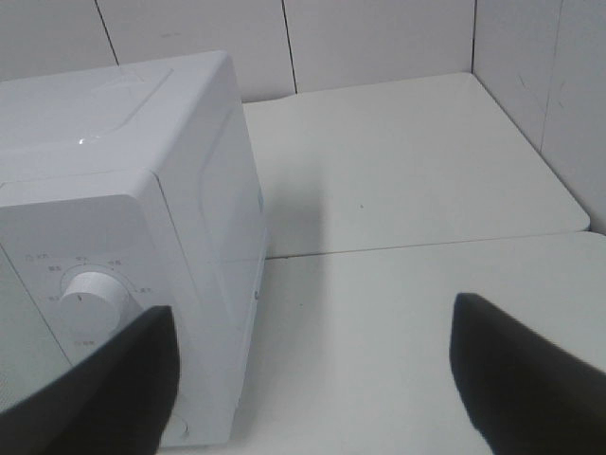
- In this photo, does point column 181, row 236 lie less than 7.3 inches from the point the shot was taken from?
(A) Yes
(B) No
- (B) No
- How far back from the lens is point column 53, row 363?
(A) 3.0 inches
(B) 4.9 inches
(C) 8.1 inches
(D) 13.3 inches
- (D) 13.3 inches
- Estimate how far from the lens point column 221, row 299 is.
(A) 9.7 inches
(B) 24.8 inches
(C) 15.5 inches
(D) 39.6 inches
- (C) 15.5 inches
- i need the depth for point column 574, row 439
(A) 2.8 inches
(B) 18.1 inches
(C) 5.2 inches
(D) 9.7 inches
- (A) 2.8 inches
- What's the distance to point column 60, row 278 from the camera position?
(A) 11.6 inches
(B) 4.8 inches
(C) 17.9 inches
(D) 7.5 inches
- (A) 11.6 inches
